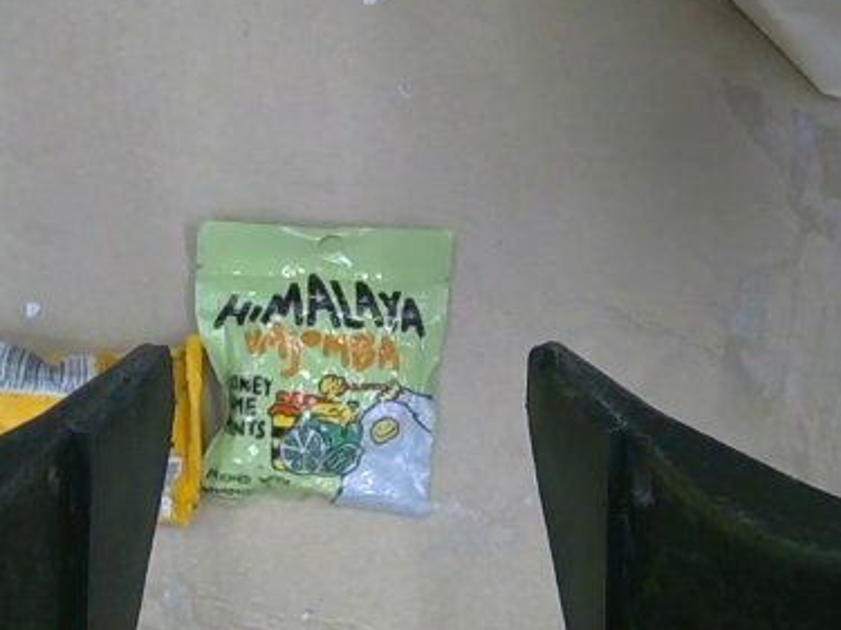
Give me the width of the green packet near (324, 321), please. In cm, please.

The green packet near (324, 321) has a width of 8.0 cm.

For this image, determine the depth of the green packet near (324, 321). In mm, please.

Measured from the camera, the green packet near (324, 321) is 306 mm away.

